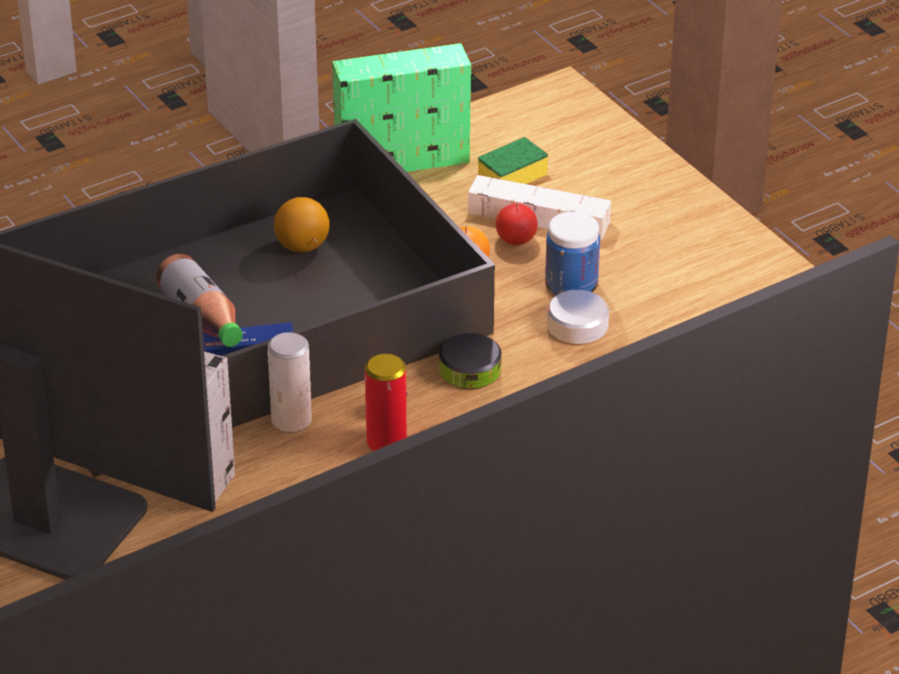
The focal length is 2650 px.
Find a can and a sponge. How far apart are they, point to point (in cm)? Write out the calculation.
Can: at (578, 317), depth ≈ 363.0 cm
Sponge: at (514, 162), depth ≈ 390.5 cm
Offset across the image ≈ 24.3 cm
Depth offset = 390.5 − 363.0 = 27.5 cm
Total distance = √(offset across the image² + depth offset²) = √(24.3² + 27.5²) = 36.7 cm
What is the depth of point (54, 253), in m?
3.700
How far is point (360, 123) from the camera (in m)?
3.842
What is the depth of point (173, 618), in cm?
320.1
